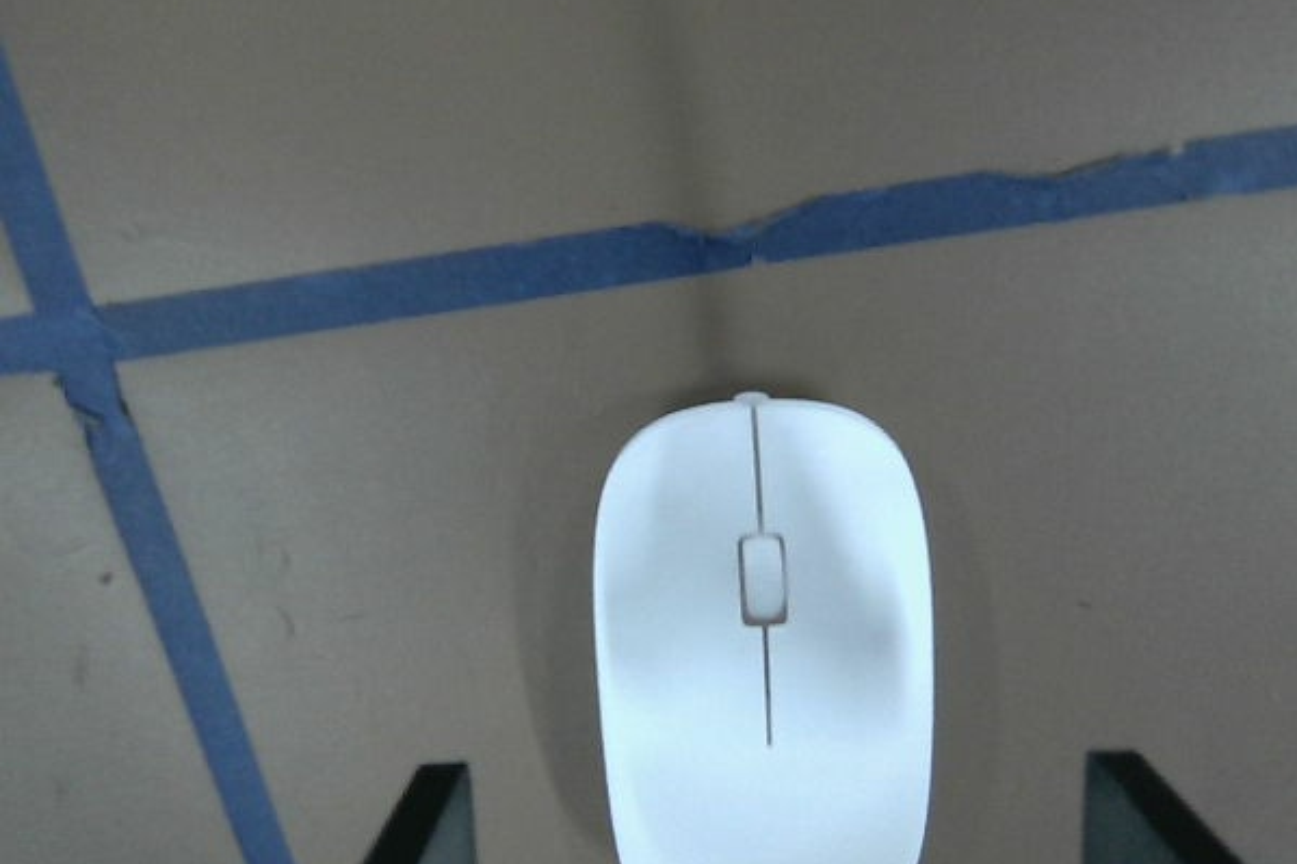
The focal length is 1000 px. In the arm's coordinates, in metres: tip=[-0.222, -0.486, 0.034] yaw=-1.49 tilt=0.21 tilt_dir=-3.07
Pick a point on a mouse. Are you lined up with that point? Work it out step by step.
Mouse: at (763, 590)
Where the gripper would land: (764, 703)
Error right in the picture ≈ 0.000 m
Error up in the picture ≈ 0.023 m
Picture right, in the arm's axes = (cos(yaw), sin(yaw)) = (cos(-1.49), sin(-1.49)) = (0.081, -0.997)
Picture up, in the arm's axes = (-sin(yaw), cos(yaw)) = (0.997, 0.081)
Move = error right × picture right + error up × picture up = 0.000 × (0.081, -0.997) + 0.023 × (0.997, 0.081) = (0.023, 0.002) m
New position = tip + move = (-0.222, -0.486) + (0.023, 0.002) = (-0.199, -0.484) m
Length of the move = √(0.023² + 0.002²) = 0.023 m
Lined up (within 0.02 m)? 0.023 ≥ 0.02, so no
